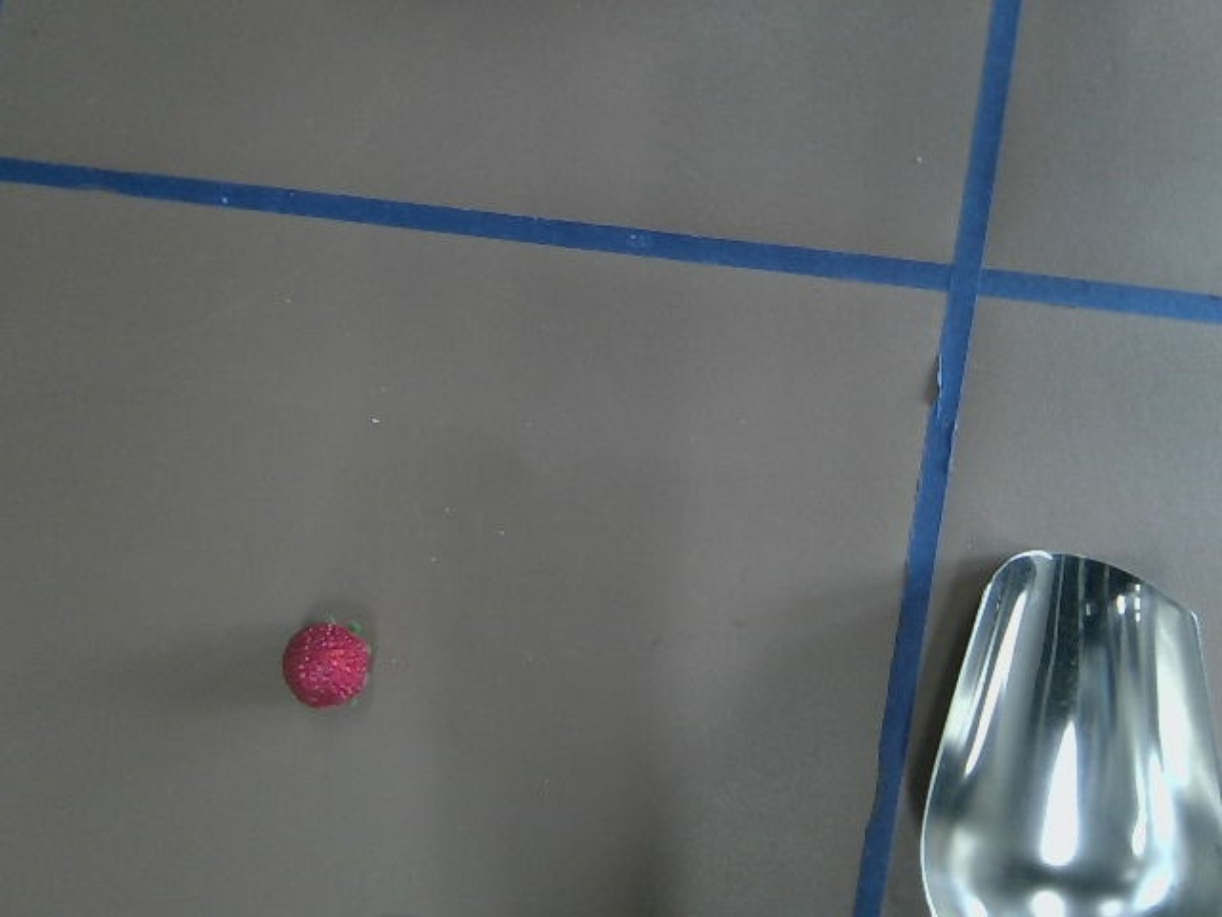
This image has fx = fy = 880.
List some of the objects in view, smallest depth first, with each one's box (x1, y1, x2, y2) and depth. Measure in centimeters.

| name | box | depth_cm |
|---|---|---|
| shiny metal cup | [922, 552, 1222, 917] | 30.4 |
| red raspberry | [283, 623, 370, 707] | 32.2 |

